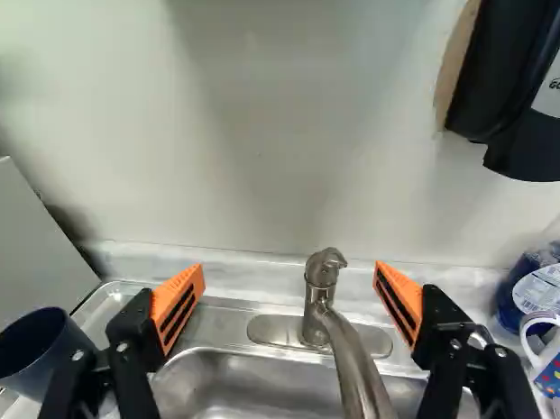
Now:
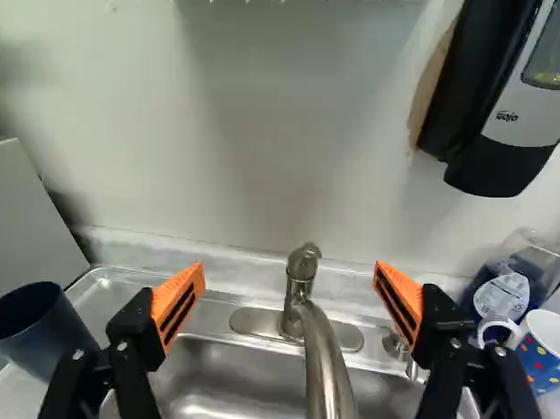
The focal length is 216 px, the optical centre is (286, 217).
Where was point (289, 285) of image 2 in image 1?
[309, 291]
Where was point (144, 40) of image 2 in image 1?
[131, 35]
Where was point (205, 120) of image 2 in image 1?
[204, 118]
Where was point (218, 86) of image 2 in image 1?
[216, 79]
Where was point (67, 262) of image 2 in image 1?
[74, 281]
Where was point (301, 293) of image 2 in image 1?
[323, 301]
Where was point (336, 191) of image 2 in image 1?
[354, 185]
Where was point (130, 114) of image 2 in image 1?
[124, 120]
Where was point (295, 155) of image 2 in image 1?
[305, 149]
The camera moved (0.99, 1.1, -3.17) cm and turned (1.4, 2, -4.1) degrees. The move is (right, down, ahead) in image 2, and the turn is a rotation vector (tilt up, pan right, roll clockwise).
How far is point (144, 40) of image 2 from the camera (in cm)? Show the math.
Match in image 1: (131, 35)
Lens distortion: too large to triangulate
Estimated depth ≈ 29.8 cm
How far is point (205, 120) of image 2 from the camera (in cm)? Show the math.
Match in image 1: (204, 118)
Lens distortion: small
Without the rotation = (204, 118) rotated by (-1.4, -2, 4.1) degrees = (203, 117)
Disparity in y = 117 − 120 = -3 px, too small to triangulate
Estimated depth ≈ 34.5 cm
